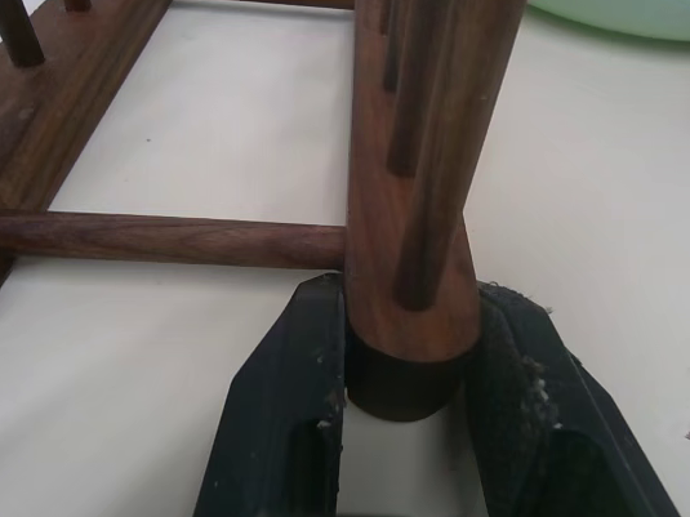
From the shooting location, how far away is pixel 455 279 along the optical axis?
8.4 centimetres

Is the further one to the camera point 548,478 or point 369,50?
point 369,50

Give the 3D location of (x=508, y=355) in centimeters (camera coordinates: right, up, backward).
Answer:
(2.3, -1.3, -7.0)

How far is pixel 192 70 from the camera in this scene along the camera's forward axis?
17.2 cm

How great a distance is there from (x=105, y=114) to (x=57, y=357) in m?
0.089

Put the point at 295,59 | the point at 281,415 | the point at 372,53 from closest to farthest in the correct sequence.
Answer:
the point at 281,415 < the point at 372,53 < the point at 295,59

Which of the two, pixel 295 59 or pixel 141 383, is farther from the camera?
pixel 295 59

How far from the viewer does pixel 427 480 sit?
0.087m

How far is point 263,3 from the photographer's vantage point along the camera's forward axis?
0.669ft

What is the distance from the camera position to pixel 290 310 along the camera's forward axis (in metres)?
0.077

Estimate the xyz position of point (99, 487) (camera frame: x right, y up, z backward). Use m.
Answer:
(-0.040, -0.038, -0.083)

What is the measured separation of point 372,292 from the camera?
0.265 ft

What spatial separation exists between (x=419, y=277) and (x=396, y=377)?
1.6 centimetres

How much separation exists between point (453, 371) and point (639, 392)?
0.153 ft

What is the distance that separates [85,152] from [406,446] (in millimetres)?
120

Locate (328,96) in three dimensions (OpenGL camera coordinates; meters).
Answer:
(-0.005, 0.054, -0.170)

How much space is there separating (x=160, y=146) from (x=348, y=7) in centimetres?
10.1

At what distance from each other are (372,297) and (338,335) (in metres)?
0.011

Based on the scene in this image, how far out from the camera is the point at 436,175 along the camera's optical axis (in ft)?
0.204

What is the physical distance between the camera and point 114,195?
0.439ft

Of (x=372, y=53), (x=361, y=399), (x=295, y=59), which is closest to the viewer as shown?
(x=361, y=399)

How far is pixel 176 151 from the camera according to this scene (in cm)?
14.7

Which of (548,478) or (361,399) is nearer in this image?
(548,478)
